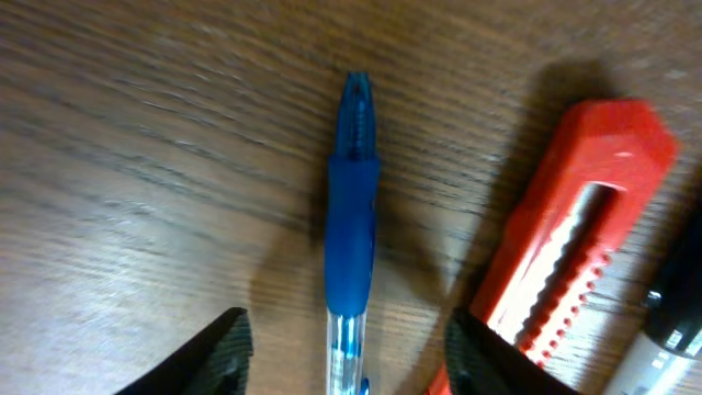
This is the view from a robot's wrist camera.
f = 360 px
Give the 3D distance separating the spot at (603,331) and the spot at (396,100).
~9.6cm
Give the 3D distance separating the spot at (366,201) and the spot at (221,244).
~4.2cm
Give the 3D distance separating the spot at (154,278) and the spot at (552,105).
~11.1cm
3.8cm: is the spot at (366,201) farther than that from the camera? Answer yes or no.
yes
